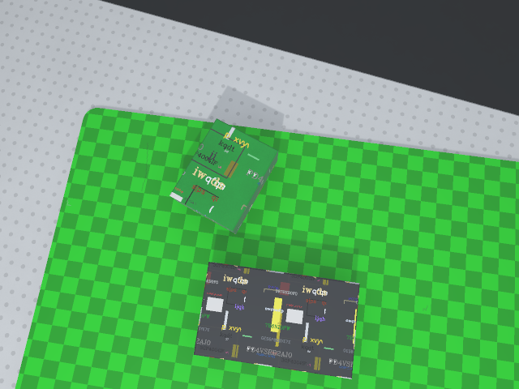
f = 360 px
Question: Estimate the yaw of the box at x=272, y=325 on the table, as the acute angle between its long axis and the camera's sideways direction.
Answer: 8°

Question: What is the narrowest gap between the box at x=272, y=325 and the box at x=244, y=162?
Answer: 2.3 cm

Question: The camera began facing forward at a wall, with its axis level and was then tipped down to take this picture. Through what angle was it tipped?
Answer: 79°

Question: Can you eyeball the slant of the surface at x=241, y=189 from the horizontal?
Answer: 0°

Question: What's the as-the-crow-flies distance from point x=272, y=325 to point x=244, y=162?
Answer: 11.5 cm

